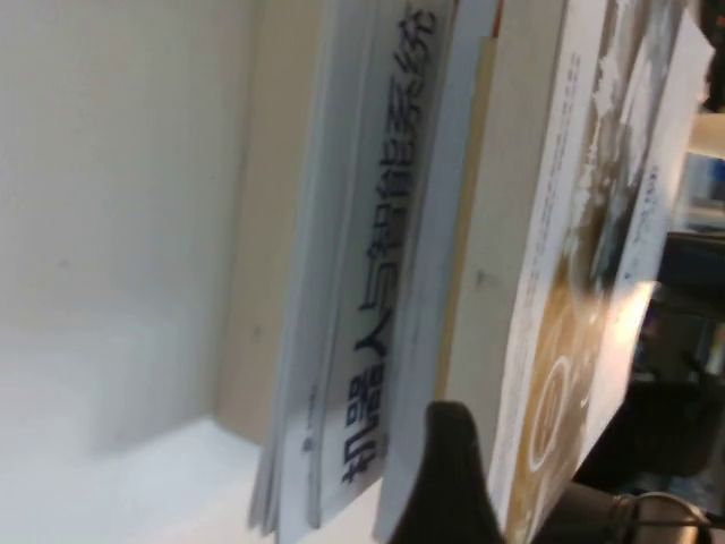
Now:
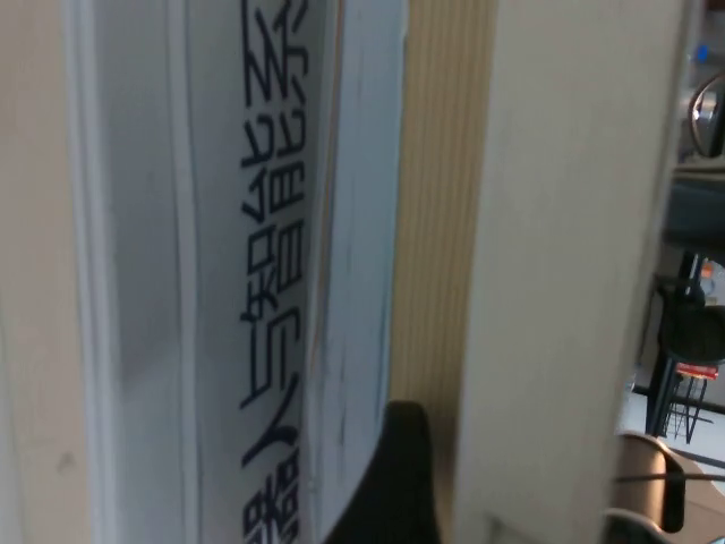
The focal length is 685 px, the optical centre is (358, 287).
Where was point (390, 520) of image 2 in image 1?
on the gripper
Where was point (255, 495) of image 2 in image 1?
[357, 376]
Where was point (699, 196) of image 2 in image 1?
[703, 270]
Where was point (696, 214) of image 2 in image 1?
[701, 284]
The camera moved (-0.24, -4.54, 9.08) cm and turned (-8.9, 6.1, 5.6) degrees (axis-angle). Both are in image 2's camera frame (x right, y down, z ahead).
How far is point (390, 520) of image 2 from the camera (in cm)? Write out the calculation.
Match in image 1: it moves with the camera, so can't triangulate
Depth by eye ≈ 7.7 cm
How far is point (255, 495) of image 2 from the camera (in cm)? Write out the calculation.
Match in image 1: (357, 376)
Lens distortion: small
Without the rotation = (357, 376) rotated by (8.9, -6.1, -5.6) degrees = (288, 273)
Disparity in y = 273 − 495 = -222 px
Pixels from centre = 273 − 287 = -14 px
Depth = (focal length × move down − pixels from centre × move ahead) ÷ disparity = (685 × (-4.54) − (-14) × 9.08) ÷ (-222) = (-3109.9 − (-127.12)) ÷ (-222) = -2982.78 ÷ (-222) = 13.4 cm
